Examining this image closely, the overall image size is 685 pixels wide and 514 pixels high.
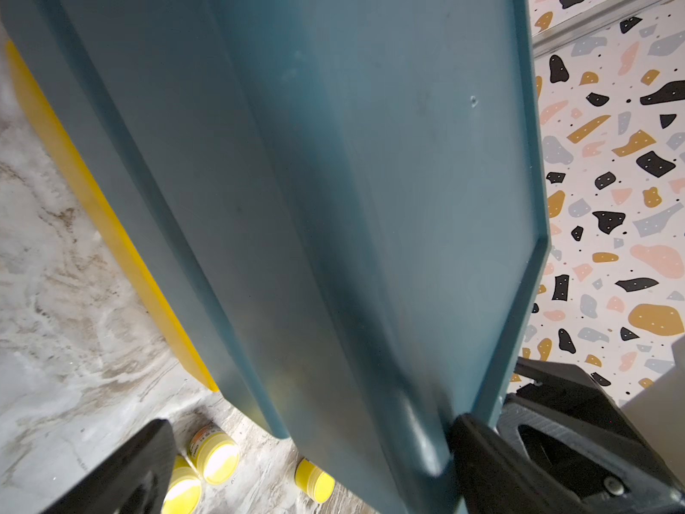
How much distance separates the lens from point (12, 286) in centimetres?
15.9

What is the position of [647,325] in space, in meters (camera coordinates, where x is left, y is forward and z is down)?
(-0.542, 0.575, 0.116)

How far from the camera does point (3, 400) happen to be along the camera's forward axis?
15.3 centimetres

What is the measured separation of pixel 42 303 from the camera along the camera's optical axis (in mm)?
169

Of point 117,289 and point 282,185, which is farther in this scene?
point 117,289

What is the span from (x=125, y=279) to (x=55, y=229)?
0.171ft

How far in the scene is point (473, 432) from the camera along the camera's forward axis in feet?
0.278

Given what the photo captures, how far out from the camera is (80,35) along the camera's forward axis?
0.069 metres

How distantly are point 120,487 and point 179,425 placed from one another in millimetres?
207

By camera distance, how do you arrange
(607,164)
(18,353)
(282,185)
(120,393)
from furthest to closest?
(607,164) → (120,393) → (18,353) → (282,185)

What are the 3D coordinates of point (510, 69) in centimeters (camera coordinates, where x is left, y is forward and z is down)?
(-8.2, 15.6, -8.7)

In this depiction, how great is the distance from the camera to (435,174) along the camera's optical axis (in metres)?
0.094

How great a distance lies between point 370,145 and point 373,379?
51 millimetres

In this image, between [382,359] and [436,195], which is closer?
[382,359]

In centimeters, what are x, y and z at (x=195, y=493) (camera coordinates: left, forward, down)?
(11.6, 20.7, 17.3)

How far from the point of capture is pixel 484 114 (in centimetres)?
12.9

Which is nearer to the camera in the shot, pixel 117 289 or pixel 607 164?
pixel 117 289

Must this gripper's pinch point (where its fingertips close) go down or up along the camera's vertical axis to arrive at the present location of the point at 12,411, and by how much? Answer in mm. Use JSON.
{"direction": "down", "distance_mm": 37}

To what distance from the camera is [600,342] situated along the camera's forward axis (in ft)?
2.019

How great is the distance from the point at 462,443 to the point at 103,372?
237 mm

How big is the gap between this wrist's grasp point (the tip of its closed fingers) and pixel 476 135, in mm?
120

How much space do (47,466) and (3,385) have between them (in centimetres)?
5.9

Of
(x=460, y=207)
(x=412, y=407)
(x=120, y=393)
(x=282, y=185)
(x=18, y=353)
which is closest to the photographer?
(x=282, y=185)

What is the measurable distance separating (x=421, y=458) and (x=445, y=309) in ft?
0.134

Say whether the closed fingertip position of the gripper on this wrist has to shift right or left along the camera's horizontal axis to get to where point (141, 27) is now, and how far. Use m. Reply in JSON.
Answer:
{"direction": "left", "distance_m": 0.030}

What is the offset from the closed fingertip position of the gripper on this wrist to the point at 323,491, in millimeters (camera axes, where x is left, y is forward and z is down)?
(11, 216, 189)

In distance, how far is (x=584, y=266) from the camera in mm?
613
